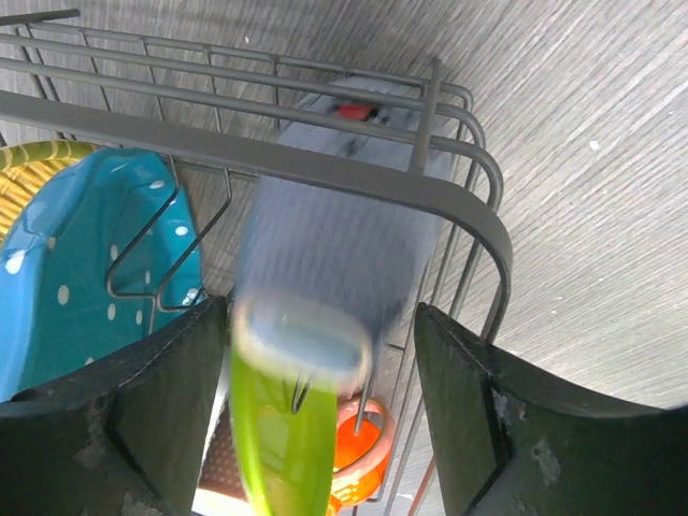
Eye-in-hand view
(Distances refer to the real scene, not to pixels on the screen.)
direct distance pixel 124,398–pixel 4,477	24 mm
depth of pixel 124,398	74 mm
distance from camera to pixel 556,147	194 mm
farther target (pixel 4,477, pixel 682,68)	Pixel 682,68
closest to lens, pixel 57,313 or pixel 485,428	Pixel 485,428
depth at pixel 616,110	178 mm
